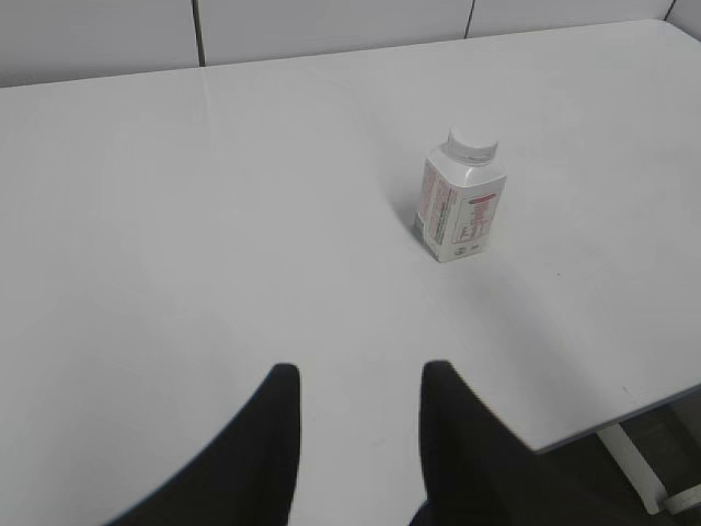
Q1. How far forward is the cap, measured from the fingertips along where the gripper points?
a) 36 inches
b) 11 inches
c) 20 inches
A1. b)

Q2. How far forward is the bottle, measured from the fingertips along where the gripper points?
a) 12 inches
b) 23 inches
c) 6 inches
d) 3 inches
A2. a)

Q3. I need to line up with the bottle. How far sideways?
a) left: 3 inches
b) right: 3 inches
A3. b)

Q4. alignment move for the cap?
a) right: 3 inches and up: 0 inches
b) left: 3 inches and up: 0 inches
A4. a)

